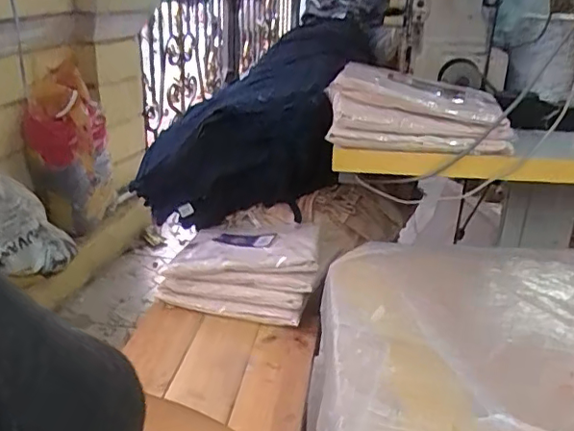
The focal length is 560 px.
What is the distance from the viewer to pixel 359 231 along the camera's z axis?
43.74 inches

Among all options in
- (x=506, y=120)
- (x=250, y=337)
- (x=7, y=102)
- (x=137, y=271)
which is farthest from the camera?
(x=137, y=271)

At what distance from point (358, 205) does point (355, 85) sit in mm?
345

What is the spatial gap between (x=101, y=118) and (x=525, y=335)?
1.525 m

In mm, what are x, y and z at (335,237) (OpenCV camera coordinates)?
(92, 42, 1072)

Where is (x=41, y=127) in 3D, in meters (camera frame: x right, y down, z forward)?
(-0.721, -0.259, 1.642)

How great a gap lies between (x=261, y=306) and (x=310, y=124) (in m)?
0.313

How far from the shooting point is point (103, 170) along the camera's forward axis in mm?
1895

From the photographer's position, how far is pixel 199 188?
1096 millimetres

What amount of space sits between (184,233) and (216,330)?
1160 millimetres

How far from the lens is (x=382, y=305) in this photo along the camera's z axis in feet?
2.094

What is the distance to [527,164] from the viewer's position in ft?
2.490

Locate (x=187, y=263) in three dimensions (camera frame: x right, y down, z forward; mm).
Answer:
(-172, 82, 958)

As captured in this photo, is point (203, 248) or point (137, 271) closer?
point (203, 248)

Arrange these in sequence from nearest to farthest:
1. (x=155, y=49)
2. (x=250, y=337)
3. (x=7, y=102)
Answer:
(x=250, y=337)
(x=7, y=102)
(x=155, y=49)

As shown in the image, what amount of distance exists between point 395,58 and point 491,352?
3.065 feet

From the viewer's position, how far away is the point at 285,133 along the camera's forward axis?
97.3cm

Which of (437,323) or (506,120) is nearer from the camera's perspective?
(437,323)

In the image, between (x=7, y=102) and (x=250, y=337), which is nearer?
(x=250, y=337)

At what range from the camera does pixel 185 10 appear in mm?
2655

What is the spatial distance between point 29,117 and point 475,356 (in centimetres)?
150.1

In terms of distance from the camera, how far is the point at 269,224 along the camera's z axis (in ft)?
3.700

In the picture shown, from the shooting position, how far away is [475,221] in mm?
1358
